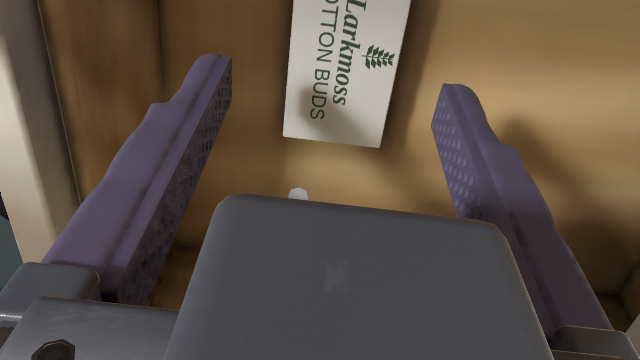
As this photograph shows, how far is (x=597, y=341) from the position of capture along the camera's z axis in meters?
0.079

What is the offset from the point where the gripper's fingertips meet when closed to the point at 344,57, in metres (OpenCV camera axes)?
(0.005, -0.020, 0.033)

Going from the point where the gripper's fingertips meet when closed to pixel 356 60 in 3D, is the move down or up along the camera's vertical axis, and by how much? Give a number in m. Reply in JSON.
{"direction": "up", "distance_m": 0.019}

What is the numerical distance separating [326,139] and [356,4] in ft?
0.200

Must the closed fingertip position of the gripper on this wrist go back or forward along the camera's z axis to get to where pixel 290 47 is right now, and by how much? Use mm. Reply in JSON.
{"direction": "forward", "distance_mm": 32}

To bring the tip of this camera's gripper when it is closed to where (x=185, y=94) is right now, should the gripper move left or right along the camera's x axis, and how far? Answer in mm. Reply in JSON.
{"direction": "left", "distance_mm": 42}

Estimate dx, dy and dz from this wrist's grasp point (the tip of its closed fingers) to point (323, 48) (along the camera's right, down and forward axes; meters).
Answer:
(-0.004, -0.023, 0.031)

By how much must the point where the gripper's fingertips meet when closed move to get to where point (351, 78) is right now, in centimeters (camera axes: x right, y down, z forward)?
(0.8, -1.3, 3.8)

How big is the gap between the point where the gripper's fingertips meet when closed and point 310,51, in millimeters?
40

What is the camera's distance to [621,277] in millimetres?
290

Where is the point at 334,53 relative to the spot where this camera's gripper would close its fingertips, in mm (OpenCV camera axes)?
(1, -22, 32)

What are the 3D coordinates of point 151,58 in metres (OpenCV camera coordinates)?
(-0.073, -0.053, 0.211)

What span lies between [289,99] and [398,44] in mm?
51

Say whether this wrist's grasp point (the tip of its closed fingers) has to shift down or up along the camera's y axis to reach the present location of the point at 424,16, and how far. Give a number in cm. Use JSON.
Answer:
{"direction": "up", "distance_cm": 4.0}

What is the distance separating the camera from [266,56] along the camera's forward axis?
222 millimetres

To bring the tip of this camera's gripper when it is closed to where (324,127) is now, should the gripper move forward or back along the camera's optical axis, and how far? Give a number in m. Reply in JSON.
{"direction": "forward", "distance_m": 0.052}

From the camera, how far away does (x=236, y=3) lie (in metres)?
0.209

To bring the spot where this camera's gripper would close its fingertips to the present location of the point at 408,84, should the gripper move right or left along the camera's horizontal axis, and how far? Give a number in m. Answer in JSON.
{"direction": "right", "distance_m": 0.036}

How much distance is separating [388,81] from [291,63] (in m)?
0.041

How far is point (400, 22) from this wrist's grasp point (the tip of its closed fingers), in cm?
4.8
